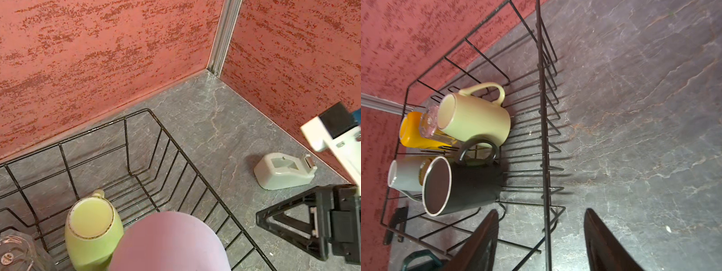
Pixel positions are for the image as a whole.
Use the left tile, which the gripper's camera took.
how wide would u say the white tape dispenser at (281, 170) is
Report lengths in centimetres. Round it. 7 centimeters
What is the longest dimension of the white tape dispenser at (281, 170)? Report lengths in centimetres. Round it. 13 centimeters
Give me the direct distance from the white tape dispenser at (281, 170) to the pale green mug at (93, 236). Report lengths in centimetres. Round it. 39 centimeters
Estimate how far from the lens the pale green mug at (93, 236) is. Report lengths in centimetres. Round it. 31 centimeters
